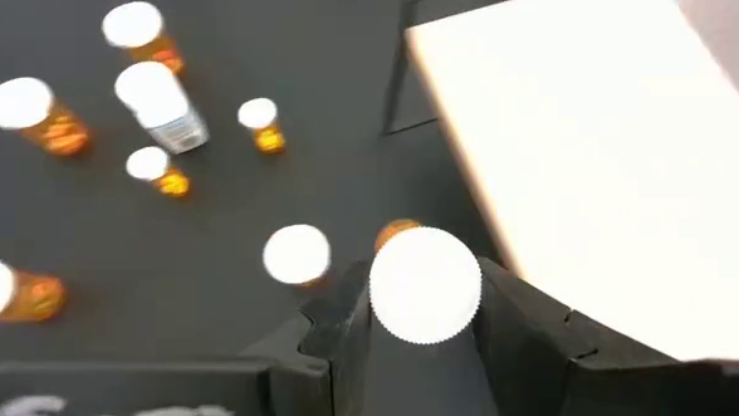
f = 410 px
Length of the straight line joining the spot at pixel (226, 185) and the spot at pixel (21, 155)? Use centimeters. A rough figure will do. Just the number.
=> 20
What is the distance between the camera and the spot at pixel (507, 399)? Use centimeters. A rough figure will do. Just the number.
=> 8
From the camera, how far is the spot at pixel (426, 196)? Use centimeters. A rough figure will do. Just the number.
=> 40
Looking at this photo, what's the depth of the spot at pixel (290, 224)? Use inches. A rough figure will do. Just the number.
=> 15
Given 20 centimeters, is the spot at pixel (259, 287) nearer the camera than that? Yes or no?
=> no
